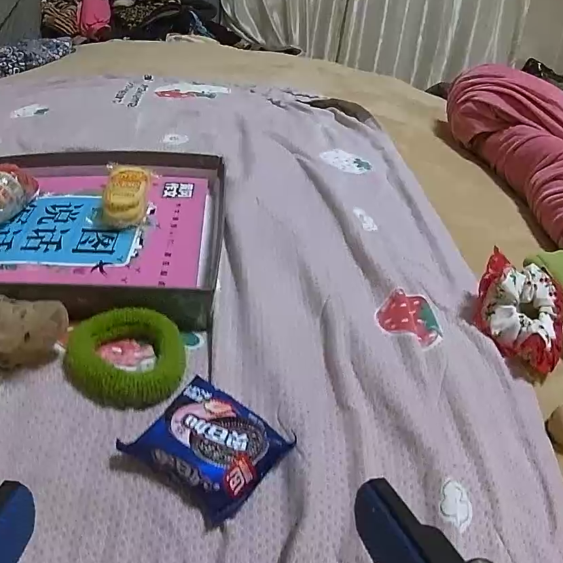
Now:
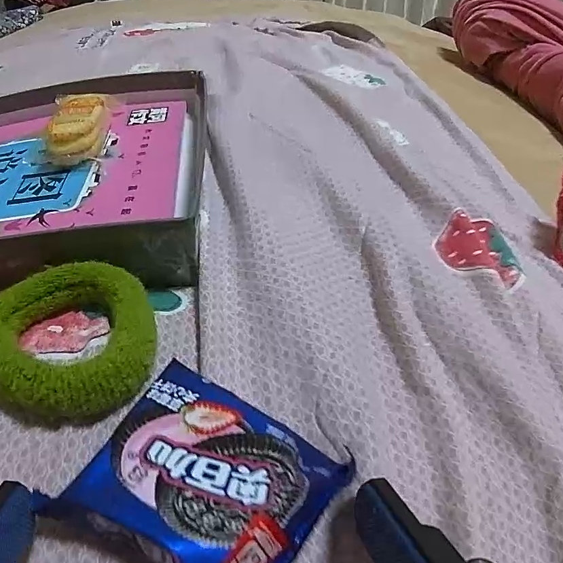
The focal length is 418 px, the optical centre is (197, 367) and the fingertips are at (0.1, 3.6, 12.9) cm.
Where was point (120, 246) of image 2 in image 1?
[161, 301]
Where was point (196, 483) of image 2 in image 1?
[210, 438]
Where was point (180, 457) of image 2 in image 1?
[202, 424]
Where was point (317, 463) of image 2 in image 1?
[275, 437]
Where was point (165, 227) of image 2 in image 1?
[193, 293]
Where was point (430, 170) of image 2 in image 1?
[387, 254]
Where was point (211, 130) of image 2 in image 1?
[226, 212]
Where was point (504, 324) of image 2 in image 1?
[413, 371]
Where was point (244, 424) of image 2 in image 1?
[236, 412]
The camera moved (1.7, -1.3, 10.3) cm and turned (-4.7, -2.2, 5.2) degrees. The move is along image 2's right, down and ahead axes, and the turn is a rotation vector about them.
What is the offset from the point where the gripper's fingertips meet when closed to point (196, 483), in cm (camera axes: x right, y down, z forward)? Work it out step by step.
Match in image 1: (210, 438)
Lens distortion: small
With the camera's turn undone = (210, 438) rotated by (4.7, 2.2, -5.2) degrees = (231, 401)
Parallax in y = 401 - 483 = -82 px
Pixels from centre = 401 - 367 = 34 px
Depth = (focal length * move down - pixels from centre * move ahead) / parallax = (418 * (-1.3) - 34 * 10.3) / (-82) = (-543.4 - 350.2) / (-82) = -893.6 / (-82) = 10.9 cm
Right of the camera = (x - centre x) * depth / focal length = (196 - 197) * 10.9 / 418 = 0.0 cm
Down from the camera = (y - centre y) * depth / focal length = (483 - 367) * 10.9 / 418 = 3.0 cm
Offset = (right, down, depth) - fingertips = (0.0, 3.0, 10.9) - (0.1, 3.6, 12.9) = (-0.1, -0.6, -2.0) cm
Would the fingertips close on that exact spot? maybe
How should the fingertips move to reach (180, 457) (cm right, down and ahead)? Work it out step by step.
Match in image 1: (202, 424)
Lens distortion: small
With the camera's turn undone = (202, 424) rotated by (4.7, 2.2, -5.2) degrees = (222, 388)
Parallax in y = 388 - 457 = -69 px
Pixels from centre = 388 - 367 = 21 px
Depth = (focal length * move down - pixels from centre * move ahead) / parallax = (418 * (-1.3) - 21 * 10.3) / (-69) = (-543.4 - 216.3) / (-69) = -759.7 / (-69) = 11.0 cm
Right of the camera = (x - centre x) * depth / focal length = (180 - 197) * 11.0 / 418 = -0.4 cm
Down from the camera = (y - centre y) * depth / focal length = (457 - 367) * 11.0 / 418 = 2.4 cm
Offset = (right, down, depth) - fingertips = (-0.4, 2.4, 11.0) - (0.1, 3.6, 12.9) = (-0.5, -1.2, -1.9) cm
Would the fingertips close on that exact spot? maybe
